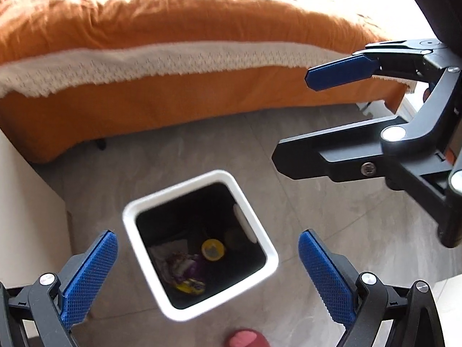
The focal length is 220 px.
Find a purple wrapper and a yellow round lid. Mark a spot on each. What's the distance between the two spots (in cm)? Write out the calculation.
Purple wrapper: pixel (186, 267), depth ≈ 49.8 cm
Yellow round lid: pixel (213, 249), depth ≈ 53.6 cm
Difference across the image ≈ 7.4 cm
Depth difference = 53.6 - 49.8 = 3.8 cm
Straight-line distance = √(difference across the image² + depth difference²) = √(7.4² + 3.8²) = 8.3 cm
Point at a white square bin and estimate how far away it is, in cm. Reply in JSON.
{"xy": [177, 189], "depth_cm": 37.7}
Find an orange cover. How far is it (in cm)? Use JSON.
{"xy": [151, 32], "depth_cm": 37.2}
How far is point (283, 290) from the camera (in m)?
0.583
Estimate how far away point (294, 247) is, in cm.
65.5
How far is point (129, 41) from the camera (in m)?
0.366
